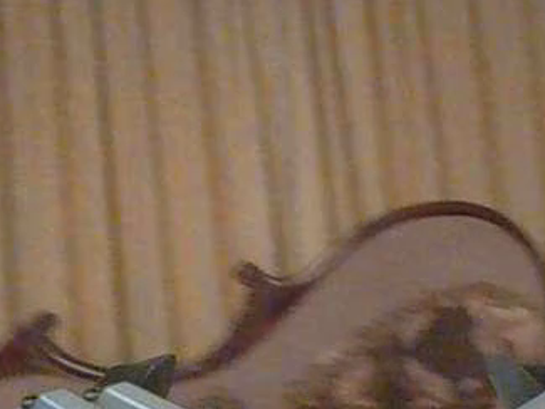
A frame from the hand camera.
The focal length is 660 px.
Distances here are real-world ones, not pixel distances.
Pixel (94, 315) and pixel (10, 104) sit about eighty centimetres from each other.
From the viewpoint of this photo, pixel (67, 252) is two hundred thirty centimetres away.
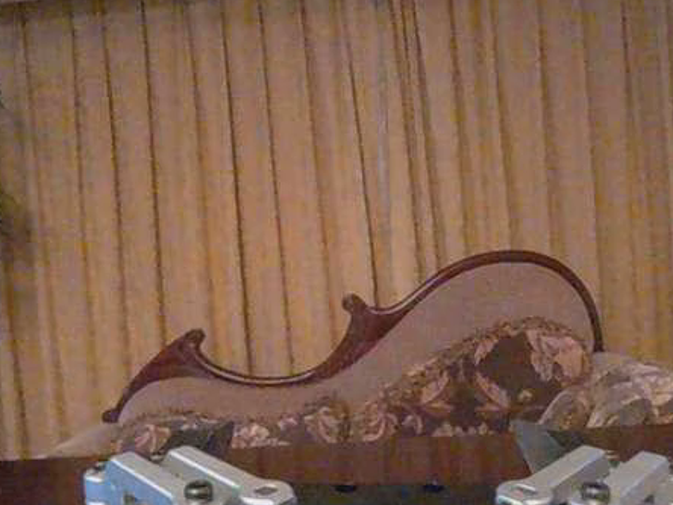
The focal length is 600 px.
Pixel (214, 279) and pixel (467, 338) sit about one hundred twenty-five centimetres from each other.
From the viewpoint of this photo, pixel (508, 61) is two hundred fifty-three centimetres away.
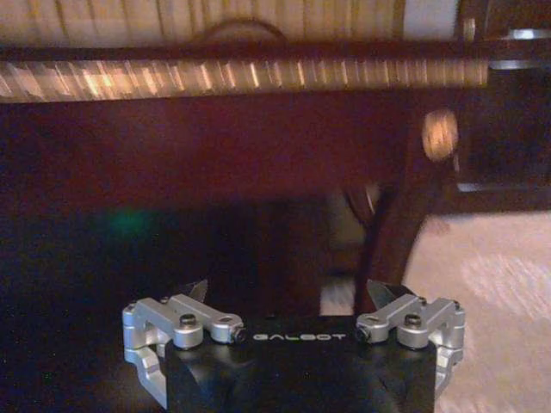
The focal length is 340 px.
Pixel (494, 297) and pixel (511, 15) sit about one hundred thirty-three centimetres from each other.
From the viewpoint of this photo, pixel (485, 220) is one hundred seventy-eight centimetres away.
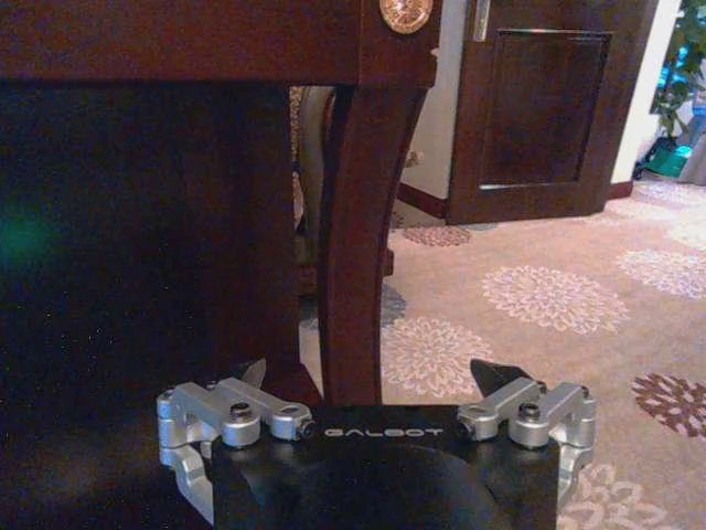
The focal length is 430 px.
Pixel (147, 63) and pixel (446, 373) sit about ninety-one centimetres from each other.
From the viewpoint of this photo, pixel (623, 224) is two hundred one centimetres away.
